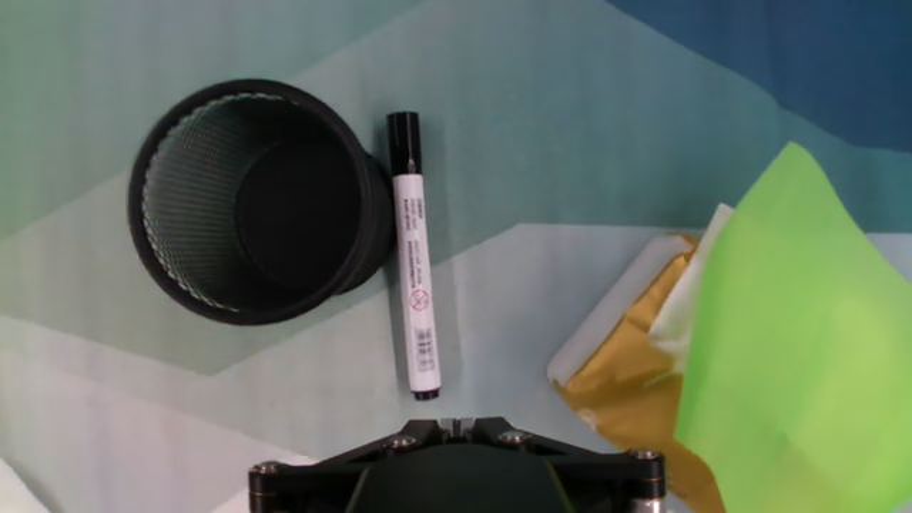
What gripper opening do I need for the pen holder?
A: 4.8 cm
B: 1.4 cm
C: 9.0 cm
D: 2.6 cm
C
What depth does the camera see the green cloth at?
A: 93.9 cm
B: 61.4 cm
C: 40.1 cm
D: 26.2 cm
D
